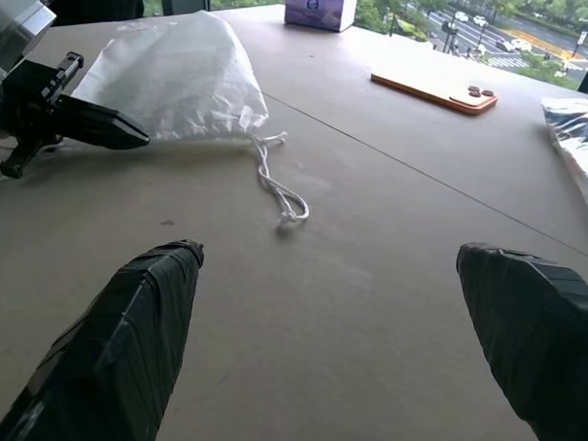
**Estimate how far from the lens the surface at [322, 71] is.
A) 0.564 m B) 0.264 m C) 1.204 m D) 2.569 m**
A

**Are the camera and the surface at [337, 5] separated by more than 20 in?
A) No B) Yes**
B

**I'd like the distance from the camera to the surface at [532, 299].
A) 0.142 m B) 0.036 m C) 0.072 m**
C

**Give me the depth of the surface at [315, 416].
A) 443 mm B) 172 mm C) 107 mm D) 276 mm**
B

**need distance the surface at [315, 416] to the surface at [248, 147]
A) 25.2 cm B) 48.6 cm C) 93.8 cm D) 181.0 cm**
A

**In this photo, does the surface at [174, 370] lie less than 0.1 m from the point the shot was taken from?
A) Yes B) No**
A

